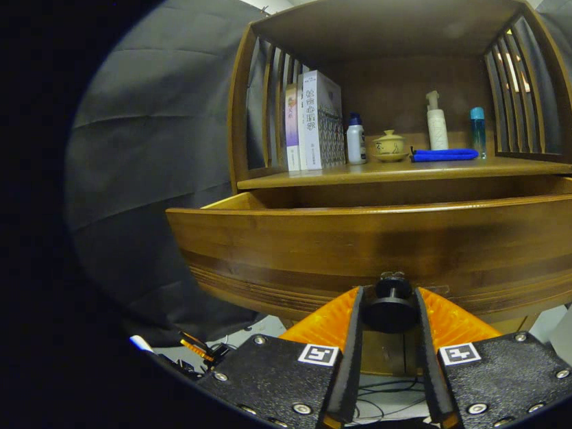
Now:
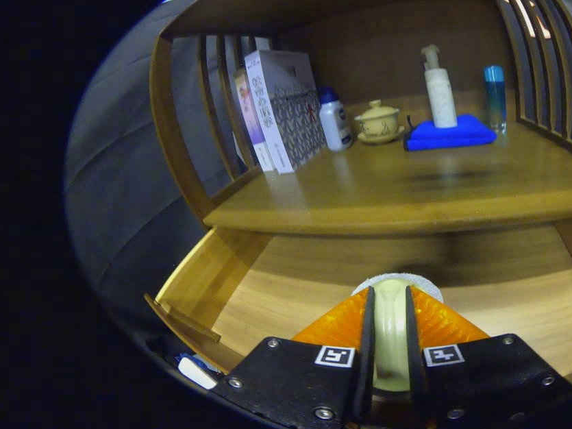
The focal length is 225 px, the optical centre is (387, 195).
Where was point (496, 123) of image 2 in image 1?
[478, 148]
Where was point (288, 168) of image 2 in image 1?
[317, 165]
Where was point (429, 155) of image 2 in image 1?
[429, 164]
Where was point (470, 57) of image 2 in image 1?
[461, 104]
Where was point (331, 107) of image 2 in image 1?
[356, 128]
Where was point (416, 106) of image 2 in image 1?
[418, 141]
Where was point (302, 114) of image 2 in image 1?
[332, 131]
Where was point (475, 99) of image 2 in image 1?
[462, 137]
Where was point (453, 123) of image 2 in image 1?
[445, 148]
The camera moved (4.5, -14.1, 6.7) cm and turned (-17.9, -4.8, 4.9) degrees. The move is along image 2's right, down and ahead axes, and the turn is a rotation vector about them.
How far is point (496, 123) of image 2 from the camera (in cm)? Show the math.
Match in image 1: (478, 148)
Lens distortion: too large to triangulate
Depth by eye ≈ 35.8 cm
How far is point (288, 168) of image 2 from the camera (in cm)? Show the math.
Match in image 1: (317, 165)
Lens distortion: too large to triangulate
Depth by eye ≈ 34.4 cm
